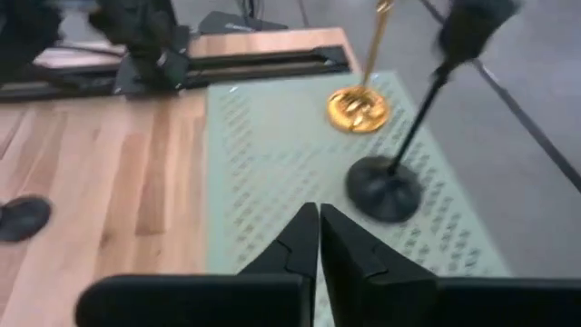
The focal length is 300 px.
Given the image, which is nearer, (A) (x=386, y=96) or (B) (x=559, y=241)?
(A) (x=386, y=96)

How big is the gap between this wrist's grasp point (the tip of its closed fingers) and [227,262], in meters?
0.141

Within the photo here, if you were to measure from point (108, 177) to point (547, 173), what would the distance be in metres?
1.839

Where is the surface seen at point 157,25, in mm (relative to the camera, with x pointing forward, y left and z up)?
(474, 217, 225)

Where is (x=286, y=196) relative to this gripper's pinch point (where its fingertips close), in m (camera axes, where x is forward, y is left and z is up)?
(0.151, 0.015, -0.009)

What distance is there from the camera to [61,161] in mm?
459

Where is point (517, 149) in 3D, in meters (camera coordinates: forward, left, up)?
(1.525, -1.183, 0.082)

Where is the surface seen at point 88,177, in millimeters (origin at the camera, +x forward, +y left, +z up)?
(444, 308, -19)

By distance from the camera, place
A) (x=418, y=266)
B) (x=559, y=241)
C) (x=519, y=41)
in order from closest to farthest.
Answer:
(x=418, y=266) → (x=559, y=241) → (x=519, y=41)

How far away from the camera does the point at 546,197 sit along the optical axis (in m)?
1.362

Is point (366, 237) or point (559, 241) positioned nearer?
point (366, 237)

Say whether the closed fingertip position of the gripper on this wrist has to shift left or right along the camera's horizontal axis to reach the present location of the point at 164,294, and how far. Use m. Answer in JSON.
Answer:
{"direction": "left", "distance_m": 0.025}

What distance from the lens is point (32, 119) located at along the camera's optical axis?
1.665 feet

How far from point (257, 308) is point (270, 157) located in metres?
0.251

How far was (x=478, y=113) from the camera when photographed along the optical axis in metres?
1.675

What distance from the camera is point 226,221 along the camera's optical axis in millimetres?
245

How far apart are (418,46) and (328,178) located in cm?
210.9

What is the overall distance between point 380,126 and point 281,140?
10.5 cm

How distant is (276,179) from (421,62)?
1.981 meters

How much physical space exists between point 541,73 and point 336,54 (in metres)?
2.033

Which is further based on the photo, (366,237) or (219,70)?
(219,70)

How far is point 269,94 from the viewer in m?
0.335

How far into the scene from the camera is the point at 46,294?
1.142 ft

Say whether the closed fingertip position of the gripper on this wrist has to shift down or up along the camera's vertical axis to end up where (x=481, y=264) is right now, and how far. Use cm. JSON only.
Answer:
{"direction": "down", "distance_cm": 5.9}

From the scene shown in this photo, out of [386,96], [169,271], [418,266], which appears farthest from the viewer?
[169,271]

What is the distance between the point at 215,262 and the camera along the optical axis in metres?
0.224

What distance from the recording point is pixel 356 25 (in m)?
2.045
